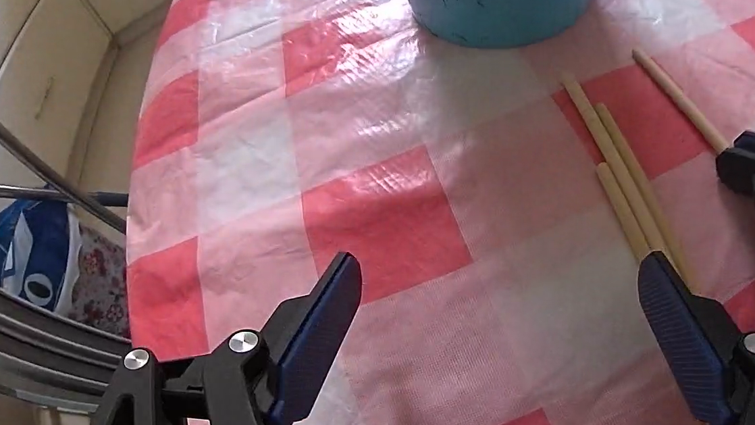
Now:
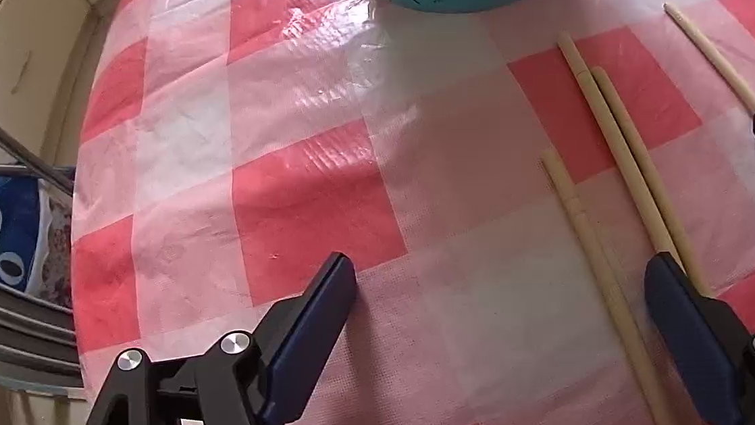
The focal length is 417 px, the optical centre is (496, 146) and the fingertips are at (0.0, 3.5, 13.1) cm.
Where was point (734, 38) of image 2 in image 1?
[747, 63]
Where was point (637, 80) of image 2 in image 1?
[664, 105]
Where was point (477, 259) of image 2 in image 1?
[534, 265]
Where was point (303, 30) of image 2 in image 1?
[359, 65]
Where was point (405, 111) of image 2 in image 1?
[463, 138]
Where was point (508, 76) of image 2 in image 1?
[552, 105]
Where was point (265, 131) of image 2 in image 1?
[330, 158]
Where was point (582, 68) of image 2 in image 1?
[613, 98]
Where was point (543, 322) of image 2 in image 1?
[594, 317]
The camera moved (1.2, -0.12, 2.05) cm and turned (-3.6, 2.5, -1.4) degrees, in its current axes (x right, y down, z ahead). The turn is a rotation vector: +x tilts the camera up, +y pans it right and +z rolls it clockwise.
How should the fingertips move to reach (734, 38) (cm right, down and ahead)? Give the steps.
In image 1: (747, 63)
Lens distortion: too large to triangulate
Depth: about 16.4 cm
Right of the camera: about 10.9 cm
Down from the camera: about -5.0 cm
Offset = (right, down, depth) - fingertips = (10.9, -5.0, 16.4) - (0.0, 3.5, 13.1) = (10.9, -8.5, 3.3) cm
Between the fingers? no
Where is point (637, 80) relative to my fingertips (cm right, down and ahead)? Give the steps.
In image 1: (664, 105)
Lens distortion: small
Without the rotation = (664, 105) rotated by (3.6, -2.5, 1.4) degrees = (646, 83)
Parallax in x = 646 - 637 = 9 px, too small to triangulate
Depth: about 15.4 cm
Right of the camera: about 5.5 cm
Down from the camera: about -2.6 cm
Offset = (right, down, depth) - fingertips = (5.5, -2.6, 15.4) - (0.0, 3.5, 13.1) = (5.5, -6.1, 2.3) cm
Between the fingers? no
